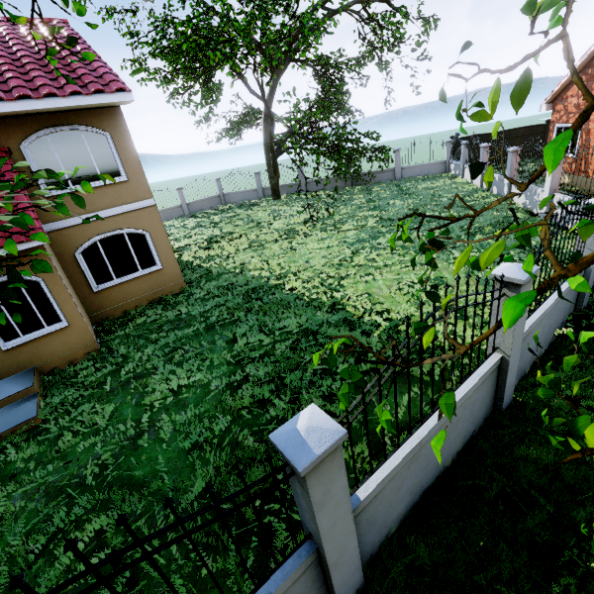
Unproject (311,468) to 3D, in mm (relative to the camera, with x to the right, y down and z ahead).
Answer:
(108, 1265, 2351)

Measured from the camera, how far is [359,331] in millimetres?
7550

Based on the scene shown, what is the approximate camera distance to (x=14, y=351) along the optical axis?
7.83 metres

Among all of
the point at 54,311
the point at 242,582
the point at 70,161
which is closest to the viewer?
the point at 242,582

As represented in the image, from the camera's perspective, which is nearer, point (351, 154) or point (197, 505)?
point (197, 505)

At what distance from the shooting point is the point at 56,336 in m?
8.26

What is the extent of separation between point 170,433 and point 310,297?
512 centimetres

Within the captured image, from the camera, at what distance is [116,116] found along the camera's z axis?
939cm

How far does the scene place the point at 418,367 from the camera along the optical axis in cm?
609

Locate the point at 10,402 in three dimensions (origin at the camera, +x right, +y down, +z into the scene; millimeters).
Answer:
(-6418, 2357, 7240)

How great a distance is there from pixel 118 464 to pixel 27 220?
4.82 meters

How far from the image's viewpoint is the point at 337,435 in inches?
97.6

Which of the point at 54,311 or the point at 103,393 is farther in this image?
the point at 54,311

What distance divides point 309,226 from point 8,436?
13.9m

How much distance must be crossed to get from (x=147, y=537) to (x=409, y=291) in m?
8.29

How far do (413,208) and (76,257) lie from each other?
1433cm

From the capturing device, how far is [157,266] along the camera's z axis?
11225 millimetres

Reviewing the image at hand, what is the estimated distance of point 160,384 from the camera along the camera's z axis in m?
6.95

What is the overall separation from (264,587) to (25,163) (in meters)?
3.64

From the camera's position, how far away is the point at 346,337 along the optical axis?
6.26ft

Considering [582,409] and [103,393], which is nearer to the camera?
[582,409]

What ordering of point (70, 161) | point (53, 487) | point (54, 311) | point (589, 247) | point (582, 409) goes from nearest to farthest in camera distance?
point (582, 409), point (53, 487), point (589, 247), point (54, 311), point (70, 161)

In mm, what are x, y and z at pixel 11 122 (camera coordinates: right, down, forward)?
(-7304, -4479, 8172)
